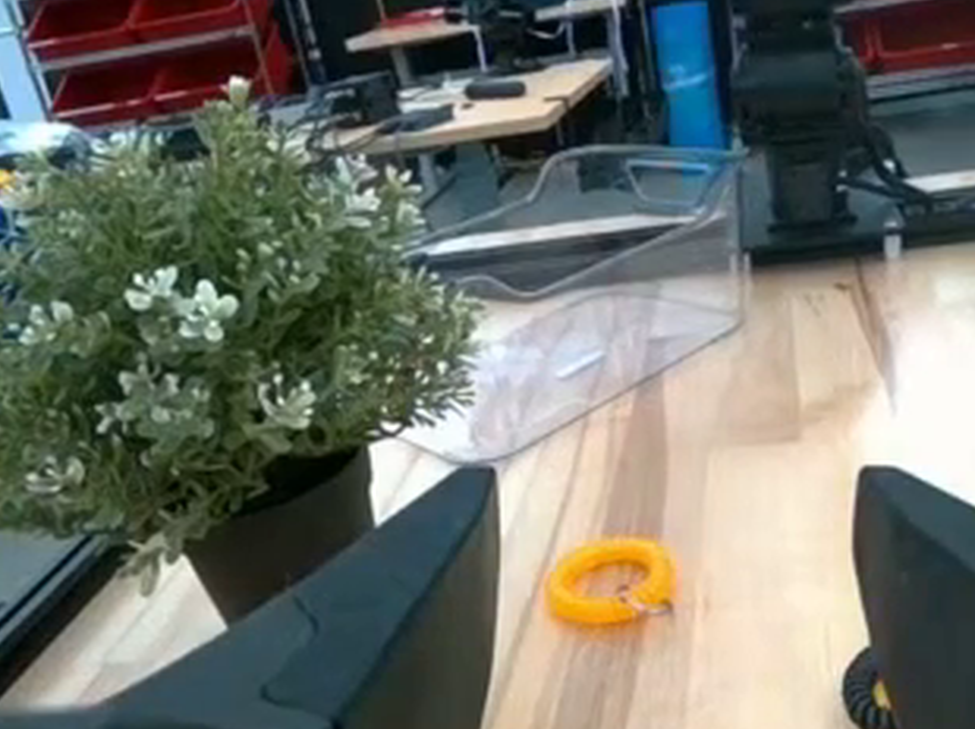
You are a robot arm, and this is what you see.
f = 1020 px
Is the left half of the image free of the plant located at (215, 334)?
A: yes
B: no
B
Split the photo with one vertical cut so the orange keychain located at (627, 551) and the plant located at (215, 334) land in different parts: is the orange keychain located at (627, 551) in the left or right part?
A: right
B: left
A
